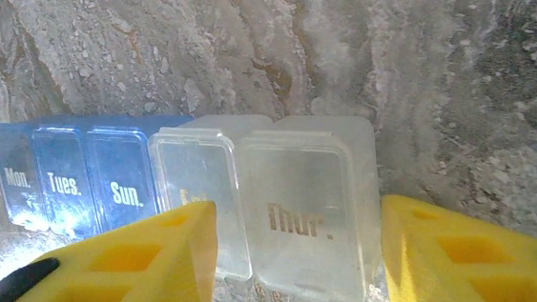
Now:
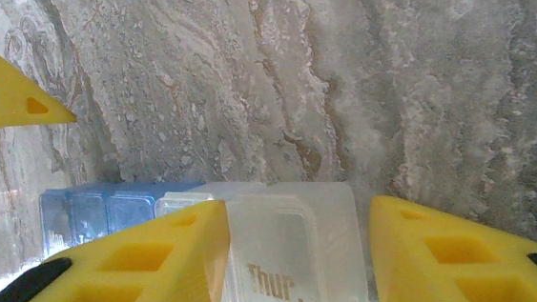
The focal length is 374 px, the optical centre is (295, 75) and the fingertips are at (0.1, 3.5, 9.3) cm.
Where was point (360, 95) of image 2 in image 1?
[327, 12]
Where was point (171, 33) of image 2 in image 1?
out of view
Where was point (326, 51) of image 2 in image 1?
out of view
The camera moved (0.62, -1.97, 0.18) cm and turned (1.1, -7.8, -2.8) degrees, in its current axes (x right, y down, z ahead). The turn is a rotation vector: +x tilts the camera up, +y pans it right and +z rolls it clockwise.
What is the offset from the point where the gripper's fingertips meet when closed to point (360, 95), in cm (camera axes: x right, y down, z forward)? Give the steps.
Match in image 1: (327, 12)
Lens distortion: small
With the camera's turn undone = (327, 12) rotated by (-1.1, 7.8, 2.8) degrees = (382, 21)
Disparity in y = 21 - 95 = -74 px
Pixels from centre = 21 - 75 = -54 px
Depth = (focal length × move down - pixels from centre × move ahead) / disparity = (374 × (-1.97) - (-54) × 0.18) / (-74) = (-736.78 - (-9.72)) / (-74) = -727.06 / (-74) = 9.8 cm
Right of the camera = (x - centre x) × depth / focal length = (360 - 295) × 9.8 / 374 = 1.7 cm
Down from the camera = (y - centre y) × depth / focal length = (95 - 75) × 9.8 / 374 = 0.5 cm
From the fingertips = (right, down, depth) - fingertips = (1.7, 0.5, 9.8) - (0.1, 3.5, 9.3) = (1.6, -3.0, 0.5) cm
Between the fingers? no
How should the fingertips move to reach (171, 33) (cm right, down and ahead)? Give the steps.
Match in image 1: out of view, so can't triangulate
Estimated depth ≈ 14.1 cm
Right of the camera = (x - centre x) × depth / focal length = (171 - 295) × 14.1 / 374 = -4.7 cm
Down from the camera = (y - centre y) × depth / focal length = (33 - 75) × 14.1 / 374 = -1.6 cm
From the fingertips = (right, down, depth) - fingertips = (-4.7, -1.6, 14.1) - (0.1, 3.5, 9.3) = (-4.8, -5.1, 4.8) cm
Between the fingers? no
